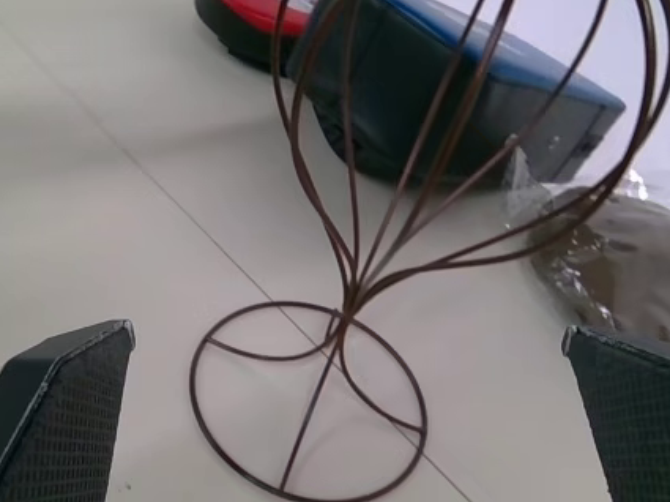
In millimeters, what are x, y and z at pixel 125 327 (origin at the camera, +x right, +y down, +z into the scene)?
(-32, 12, 93)

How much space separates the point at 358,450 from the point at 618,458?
1.010 feet

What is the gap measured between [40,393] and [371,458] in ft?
1.12

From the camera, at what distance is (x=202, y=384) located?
38.1 cm

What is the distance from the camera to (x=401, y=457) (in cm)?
38.9

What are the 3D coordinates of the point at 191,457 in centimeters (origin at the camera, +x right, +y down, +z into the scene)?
(-8.1, 11.7, 34.0)

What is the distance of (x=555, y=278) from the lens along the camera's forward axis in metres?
0.55

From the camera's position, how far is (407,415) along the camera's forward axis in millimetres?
417

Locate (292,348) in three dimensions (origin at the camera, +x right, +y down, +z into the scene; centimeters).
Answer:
(-3.0, 6.7, 42.9)

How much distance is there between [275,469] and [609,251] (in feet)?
1.23

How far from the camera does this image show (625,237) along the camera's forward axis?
1.933ft

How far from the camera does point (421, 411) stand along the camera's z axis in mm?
424

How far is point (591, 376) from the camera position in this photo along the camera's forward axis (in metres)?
0.10

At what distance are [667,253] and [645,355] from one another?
1.858 feet

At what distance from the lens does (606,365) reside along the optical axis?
95mm

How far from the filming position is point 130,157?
525mm
